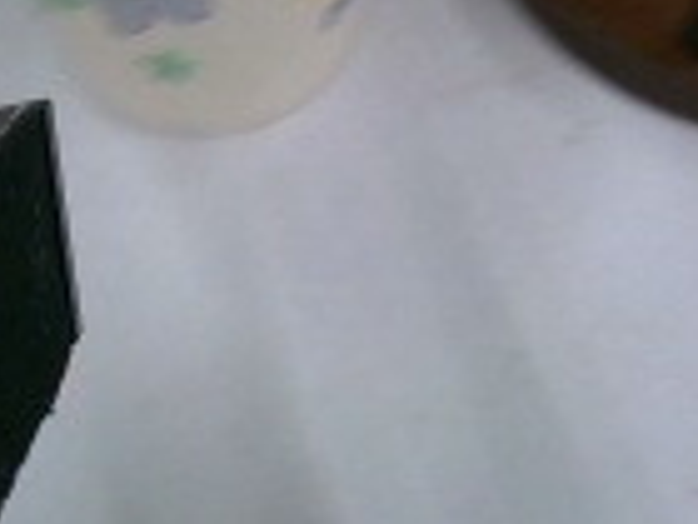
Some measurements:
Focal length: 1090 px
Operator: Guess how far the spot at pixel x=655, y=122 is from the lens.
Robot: 18.2 cm
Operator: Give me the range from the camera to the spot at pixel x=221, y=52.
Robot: 15.9 cm
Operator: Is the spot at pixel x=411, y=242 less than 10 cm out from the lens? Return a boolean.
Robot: false
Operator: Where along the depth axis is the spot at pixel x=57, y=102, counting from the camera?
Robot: 18.4 cm
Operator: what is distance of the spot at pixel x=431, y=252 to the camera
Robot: 17.2 cm
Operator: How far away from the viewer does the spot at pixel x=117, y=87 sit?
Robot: 17.0 cm
